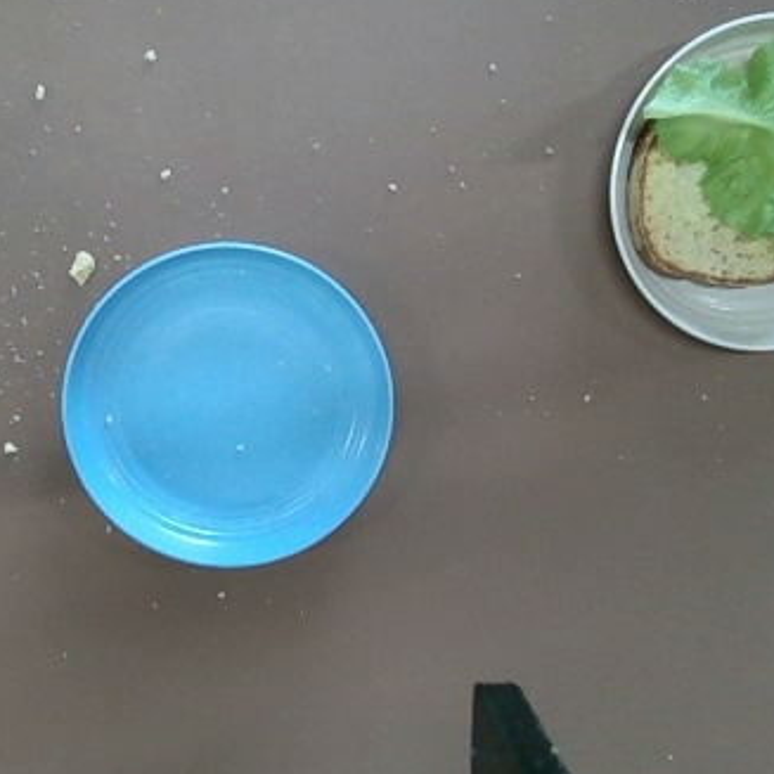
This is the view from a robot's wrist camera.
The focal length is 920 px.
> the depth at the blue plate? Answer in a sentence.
The camera sees the blue plate at a depth of 0.567 m.
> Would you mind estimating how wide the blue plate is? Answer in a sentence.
The blue plate is roughly 0.196 m across.
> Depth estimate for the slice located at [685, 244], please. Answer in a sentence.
The depth at the slice located at [685, 244] is 0.544 m.
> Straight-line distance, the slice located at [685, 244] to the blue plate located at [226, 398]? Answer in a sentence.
Measured in 3D, the distance from the slice located at [685, 244] to the blue plate located at [226, 398] is 0.290 m.
